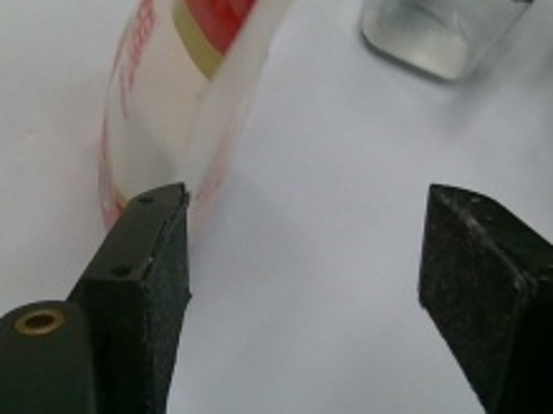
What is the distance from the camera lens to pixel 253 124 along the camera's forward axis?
279 mm

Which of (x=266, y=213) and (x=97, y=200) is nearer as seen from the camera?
(x=97, y=200)

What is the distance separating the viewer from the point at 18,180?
0.223m

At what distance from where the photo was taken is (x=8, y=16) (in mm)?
261

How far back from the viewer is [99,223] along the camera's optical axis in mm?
226

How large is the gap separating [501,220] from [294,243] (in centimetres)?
16.5

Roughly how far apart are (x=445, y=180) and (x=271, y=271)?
0.120 meters

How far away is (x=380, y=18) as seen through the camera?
1.105ft

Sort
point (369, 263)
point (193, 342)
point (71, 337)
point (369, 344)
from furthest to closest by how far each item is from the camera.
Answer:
point (369, 263), point (369, 344), point (193, 342), point (71, 337)

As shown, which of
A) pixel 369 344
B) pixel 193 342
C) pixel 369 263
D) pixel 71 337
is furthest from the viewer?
pixel 369 263

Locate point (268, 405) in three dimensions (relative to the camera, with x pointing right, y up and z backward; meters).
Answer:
(-0.003, -0.078, -0.213)

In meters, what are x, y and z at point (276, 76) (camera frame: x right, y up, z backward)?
(0.000, 0.070, -0.300)

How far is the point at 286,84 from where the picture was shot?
0.982 ft

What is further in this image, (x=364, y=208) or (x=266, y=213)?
(x=364, y=208)

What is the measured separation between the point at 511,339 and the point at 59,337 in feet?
0.198

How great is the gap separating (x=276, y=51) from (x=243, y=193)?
0.097 m

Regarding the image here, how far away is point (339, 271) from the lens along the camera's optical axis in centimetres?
25.4

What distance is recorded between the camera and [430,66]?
1.091 ft

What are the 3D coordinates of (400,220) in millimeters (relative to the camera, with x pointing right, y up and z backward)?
(62, -7, -279)

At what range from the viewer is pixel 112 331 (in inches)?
2.94

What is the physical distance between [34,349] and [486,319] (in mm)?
64

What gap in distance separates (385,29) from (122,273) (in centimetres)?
29.6

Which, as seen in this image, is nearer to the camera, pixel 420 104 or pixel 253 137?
pixel 253 137
